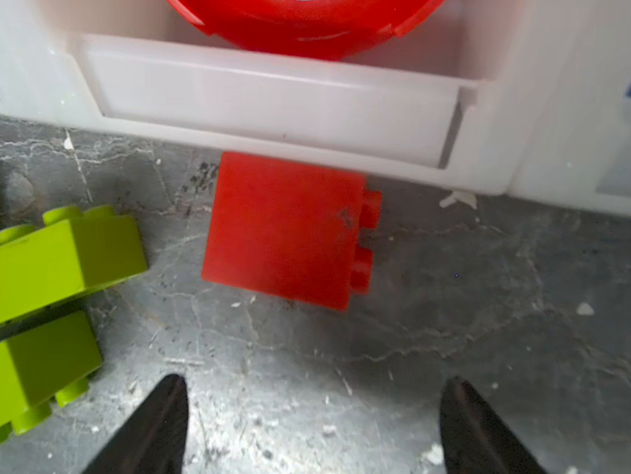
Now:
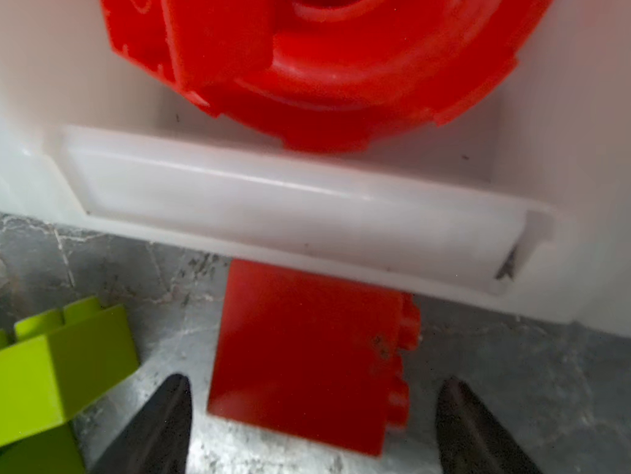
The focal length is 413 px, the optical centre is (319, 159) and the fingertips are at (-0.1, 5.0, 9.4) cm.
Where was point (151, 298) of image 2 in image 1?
[157, 210]
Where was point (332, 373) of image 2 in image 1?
[306, 243]
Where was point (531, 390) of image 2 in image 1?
[488, 281]
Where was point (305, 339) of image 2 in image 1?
[284, 216]
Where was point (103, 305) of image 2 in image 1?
[116, 213]
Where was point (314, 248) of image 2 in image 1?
[291, 136]
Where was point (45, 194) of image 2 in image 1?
[68, 93]
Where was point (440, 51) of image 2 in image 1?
out of view
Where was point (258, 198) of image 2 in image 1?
[242, 90]
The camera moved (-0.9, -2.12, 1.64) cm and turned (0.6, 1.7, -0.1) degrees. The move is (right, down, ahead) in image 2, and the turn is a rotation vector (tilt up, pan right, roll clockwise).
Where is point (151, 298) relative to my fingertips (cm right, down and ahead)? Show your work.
Match in image 1: (157, 210)
Lens distortion: small
Corrected for the turn = (157, 210) rotated by (-0.6, -1.7, 0.1) degrees = (142, 215)
Parallax in y = 215 - 298 = -83 px
Pixels from centre = 215 - 159 = 56 px
Depth = (focal length * move down - pixels from centre * move ahead) / parallax = (413 * (-2.12) - 56 * 1.64) / (-83) = (-875.56 - 91.84) / (-83) = -967.4 / (-83) = 11.7 cm
Right of the camera: about -4.8 cm
Down from the camera: about 3.7 cm
Offset = (right, down, depth) - fingertips = (-4.8, 3.7, 11.7) - (-0.1, 5.0, 9.4) = (-4.7, -1.3, 2.3) cm
Between the fingers? no
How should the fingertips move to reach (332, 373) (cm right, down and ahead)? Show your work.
Match in image 1: (306, 243)
Lens distortion: small
Corrected for the turn = (306, 243) rotated by (-0.6, -1.7, 0.1) degrees = (294, 248)
Parallax in y = 248 - 373 = -125 px
Pixels from centre = 248 - 159 = 89 px
Depth = (focal length * move down - pixels from centre * move ahead) / parallax = (413 * (-2.12) - 89 * 1.64) / (-125) = (-875.56 - 145.96) / (-125) = -1021.52 / (-125) = 8.2 cm
Right of the camera: about 0.3 cm
Down from the camera: about 4.0 cm
Offset = (right, down, depth) - fingertips = (0.3, 4.0, 8.2) - (-0.1, 5.0, 9.4) = (0.4, -1.0, -1.2) cm
Between the fingers? maybe
